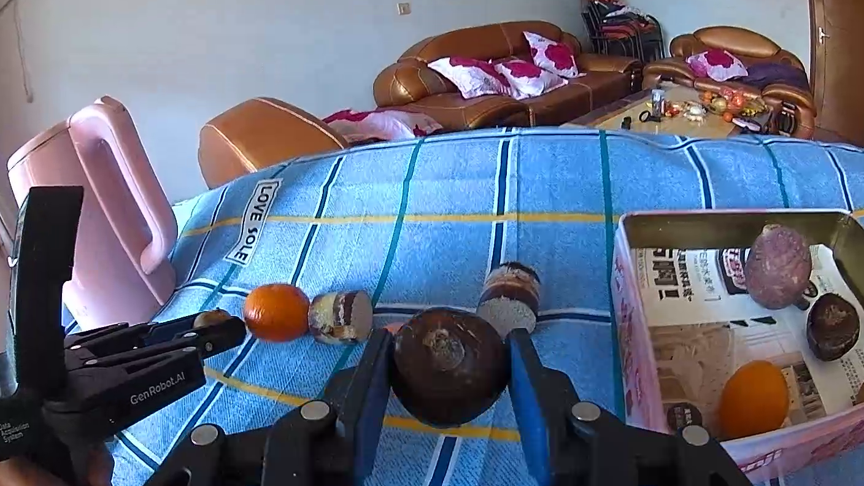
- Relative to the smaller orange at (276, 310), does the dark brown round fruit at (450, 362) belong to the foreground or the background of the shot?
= the foreground
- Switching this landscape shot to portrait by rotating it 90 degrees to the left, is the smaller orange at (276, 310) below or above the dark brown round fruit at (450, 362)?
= below
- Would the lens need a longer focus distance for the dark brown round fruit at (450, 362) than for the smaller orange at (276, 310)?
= no
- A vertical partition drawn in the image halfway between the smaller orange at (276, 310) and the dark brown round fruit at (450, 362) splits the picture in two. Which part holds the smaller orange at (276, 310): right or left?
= left
